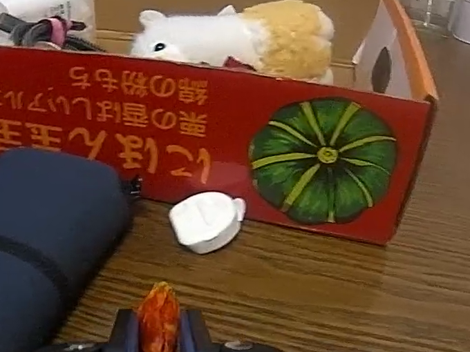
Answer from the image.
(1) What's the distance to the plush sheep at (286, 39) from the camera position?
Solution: 26.6 centimeters
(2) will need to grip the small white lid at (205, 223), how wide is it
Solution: 3.2 centimeters
